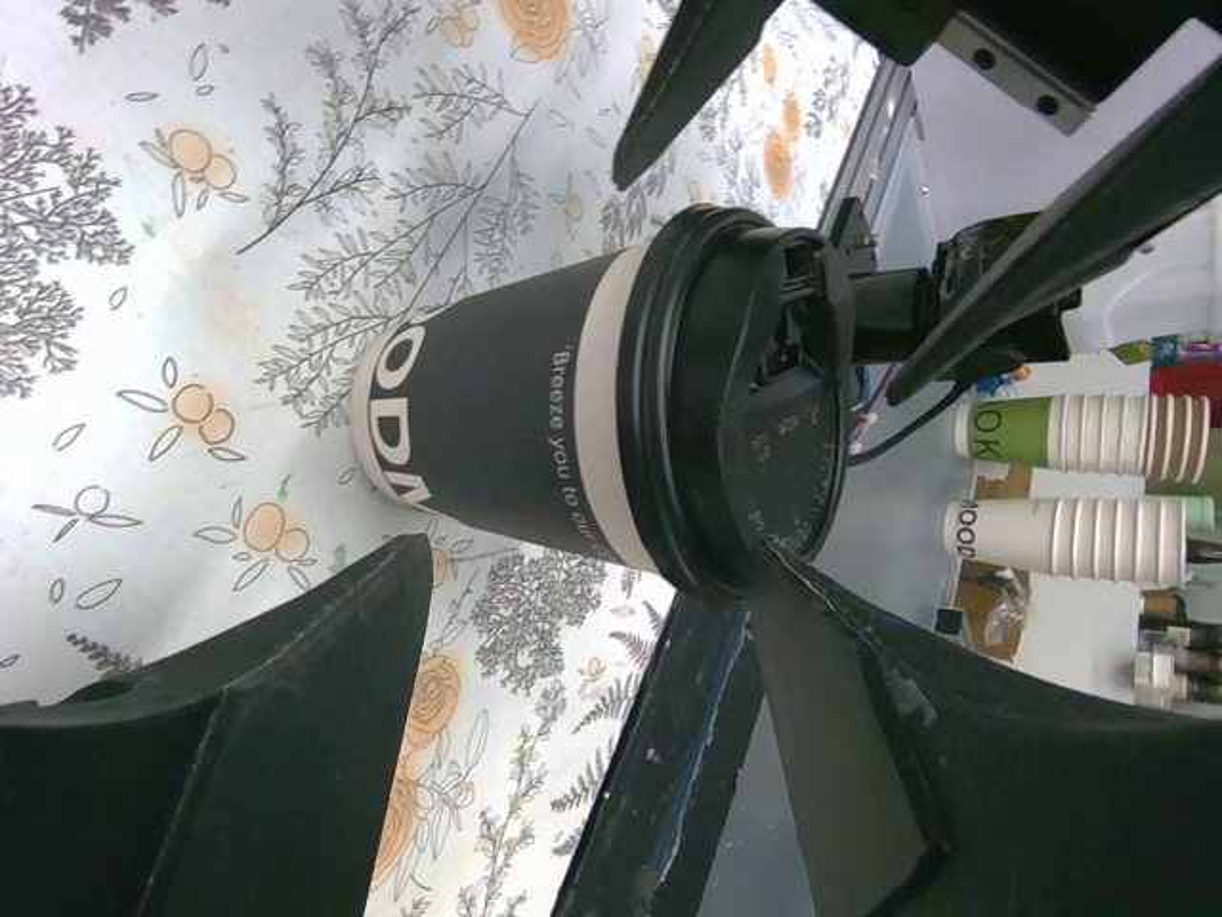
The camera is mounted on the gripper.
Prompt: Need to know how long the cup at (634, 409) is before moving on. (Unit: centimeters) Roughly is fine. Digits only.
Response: 11

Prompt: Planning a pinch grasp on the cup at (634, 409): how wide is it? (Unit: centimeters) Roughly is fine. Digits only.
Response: 7

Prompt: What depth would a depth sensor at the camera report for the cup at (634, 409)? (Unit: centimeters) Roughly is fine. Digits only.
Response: 14

